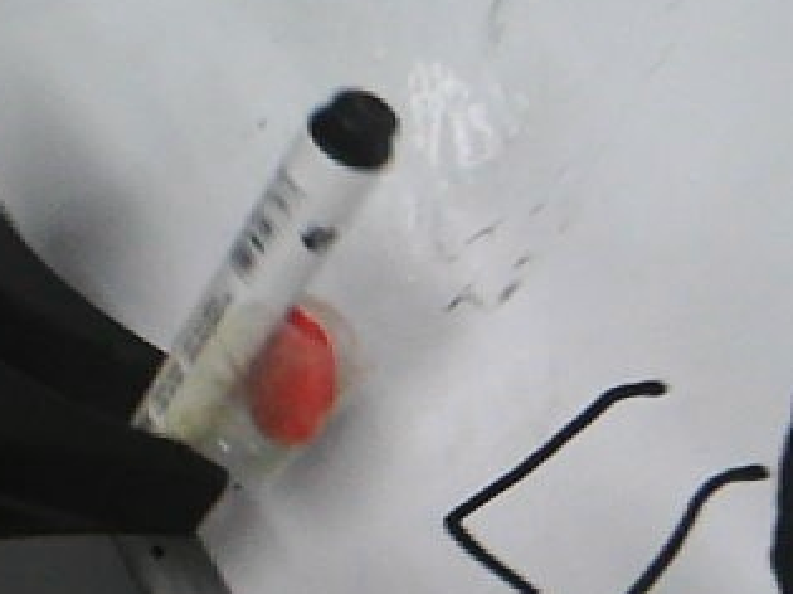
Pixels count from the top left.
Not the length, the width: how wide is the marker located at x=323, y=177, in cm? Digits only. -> 1.5
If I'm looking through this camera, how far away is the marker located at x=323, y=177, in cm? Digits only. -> 20.8
